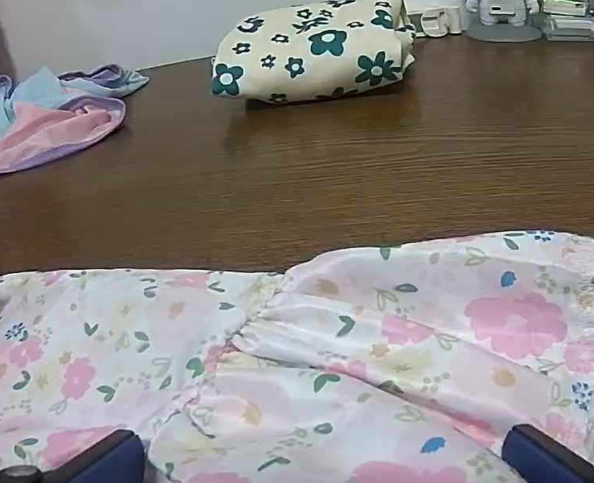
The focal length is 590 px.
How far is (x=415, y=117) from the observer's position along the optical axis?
0.388m

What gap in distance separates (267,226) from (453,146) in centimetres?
12.7

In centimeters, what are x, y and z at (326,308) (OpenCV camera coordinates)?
(0.8, 1.8, 16.1)

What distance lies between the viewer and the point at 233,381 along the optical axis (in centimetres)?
14.4

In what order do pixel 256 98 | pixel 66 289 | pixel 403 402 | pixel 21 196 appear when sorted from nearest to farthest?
pixel 403 402, pixel 66 289, pixel 21 196, pixel 256 98

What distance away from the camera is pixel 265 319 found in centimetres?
16.6

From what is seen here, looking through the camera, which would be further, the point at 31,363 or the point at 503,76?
the point at 503,76

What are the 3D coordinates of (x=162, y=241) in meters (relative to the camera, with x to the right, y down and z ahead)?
(-0.068, 0.000, 0.291)

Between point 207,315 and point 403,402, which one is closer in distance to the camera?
point 403,402

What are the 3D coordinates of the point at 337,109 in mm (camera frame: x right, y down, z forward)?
(29, -97, 425)

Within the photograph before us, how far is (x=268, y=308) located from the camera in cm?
17.0

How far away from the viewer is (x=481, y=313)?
15.3 centimetres

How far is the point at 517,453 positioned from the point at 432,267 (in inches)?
2.67

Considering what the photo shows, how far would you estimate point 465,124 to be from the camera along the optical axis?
14.42 inches

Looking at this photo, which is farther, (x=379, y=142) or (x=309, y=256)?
(x=379, y=142)

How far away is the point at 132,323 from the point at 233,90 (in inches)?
10.85

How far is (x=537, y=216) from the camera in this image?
255mm

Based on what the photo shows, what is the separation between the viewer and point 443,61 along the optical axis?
507 mm

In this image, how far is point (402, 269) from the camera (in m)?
0.167

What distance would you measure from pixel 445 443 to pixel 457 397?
24 millimetres

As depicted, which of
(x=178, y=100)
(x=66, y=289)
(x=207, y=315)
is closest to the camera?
(x=207, y=315)

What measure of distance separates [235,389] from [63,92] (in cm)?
49.8

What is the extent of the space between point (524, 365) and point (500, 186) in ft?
0.533
